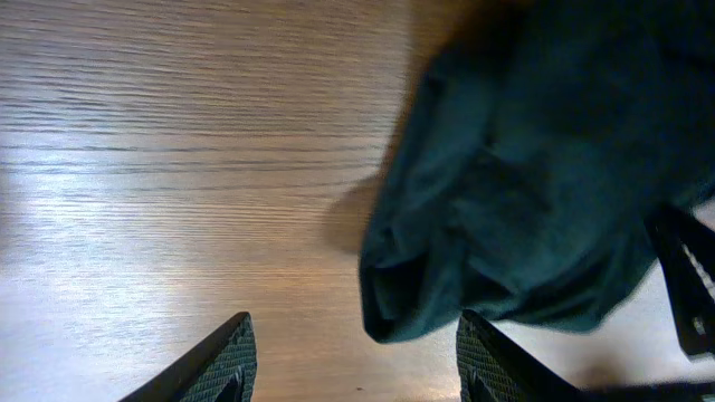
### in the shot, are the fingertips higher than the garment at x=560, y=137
No.

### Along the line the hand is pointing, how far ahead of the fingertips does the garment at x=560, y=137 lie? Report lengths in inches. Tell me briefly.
3.4 inches ahead.

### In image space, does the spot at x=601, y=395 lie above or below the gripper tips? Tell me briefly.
In the image, the spot at x=601, y=395 is below the gripper tips.

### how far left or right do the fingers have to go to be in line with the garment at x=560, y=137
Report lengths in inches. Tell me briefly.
From here, 3.6 inches right.

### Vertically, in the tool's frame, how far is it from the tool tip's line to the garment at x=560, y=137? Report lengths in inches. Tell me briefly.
Around 1.1 inches up, I think.

